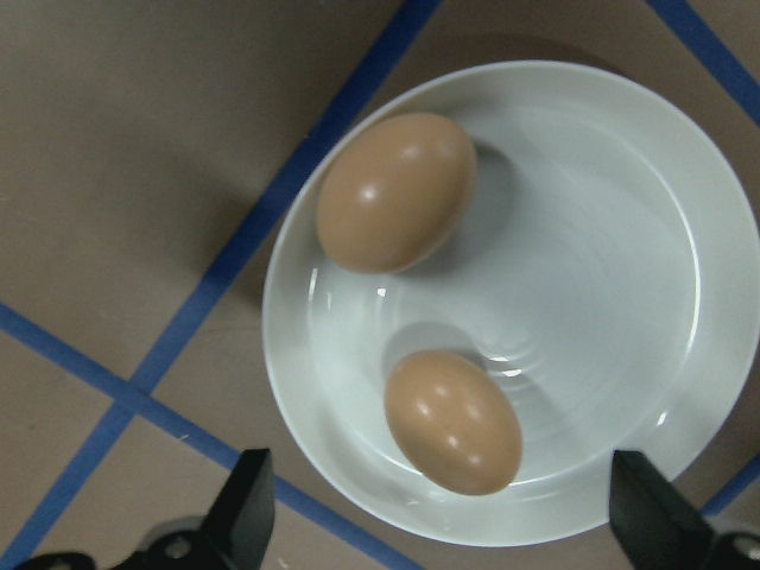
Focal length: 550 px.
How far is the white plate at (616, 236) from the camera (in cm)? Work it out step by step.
Real size ≈ 19.0 cm
Edges: (510, 62), (510, 545)
Size in pixels = 545 - 62 = 483 px
Depth = focal length × real size / size in pixels = 550 × 19.0 / 483 = 21.6 cm
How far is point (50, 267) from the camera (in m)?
0.20
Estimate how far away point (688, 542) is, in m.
0.10
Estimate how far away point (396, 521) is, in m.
0.23
